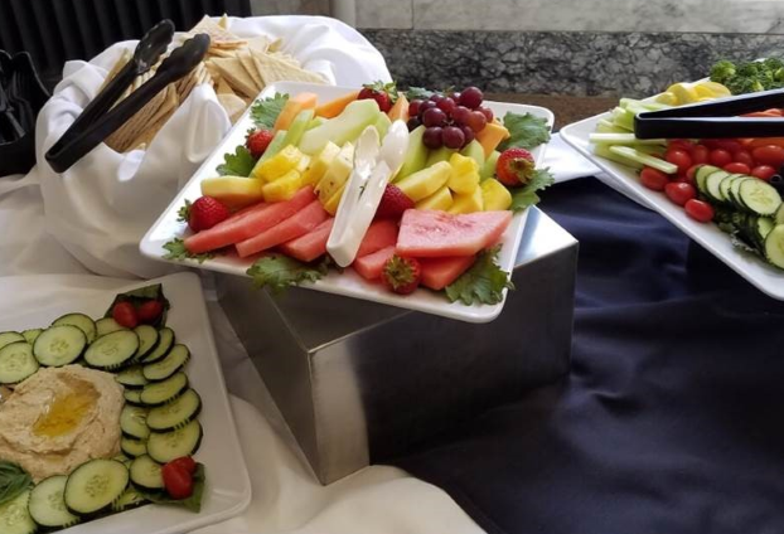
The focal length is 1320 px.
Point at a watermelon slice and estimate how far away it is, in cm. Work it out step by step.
Pixel: (247, 223)
Edges: (187, 248), (314, 194)
Apparent size = sqrt((314 - 187)**2 + (248 - 194)**2) = 138 px
Actual size ~ 12.6 cm
Depth = focal length * actual size / apparent size = 1320 * 12.6 / 138 = 120.5 cm
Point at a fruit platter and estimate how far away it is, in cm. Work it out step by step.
Pixel: (367, 195)
Edges: (159, 218), (548, 184)
Apparent size = sqrt((548 - 159)**2 + (218 - 184)**2) = 390 px
Actual size ~ 36.2 cm
Depth = focal length * actual size / apparent size = 1320 * 36.2 / 390 = 122.5 cm
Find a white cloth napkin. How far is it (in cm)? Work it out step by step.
Pixel: (177, 150)
Edges: (46, 223), (345, 27)
Apparent size = sqrt((345 - 46)**2 + (223 - 27)**2) = 358 px
Actual size ~ 39.2 cm
Depth = focal length * actual size / apparent size = 1320 * 39.2 / 358 = 144.5 cm
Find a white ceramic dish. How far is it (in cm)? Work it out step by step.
Pixel: (333, 278)
Edges: (174, 199), (514, 252)
Apparent size = sqrt((514 - 174)**2 + (252 - 199)**2) = 344 px
Actual size ~ 30.3 cm
Depth = focal length * actual size / apparent size = 1320 * 30.3 / 344 = 116.3 cm
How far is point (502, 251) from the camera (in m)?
1.172
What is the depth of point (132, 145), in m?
1.520
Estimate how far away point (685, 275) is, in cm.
143.0
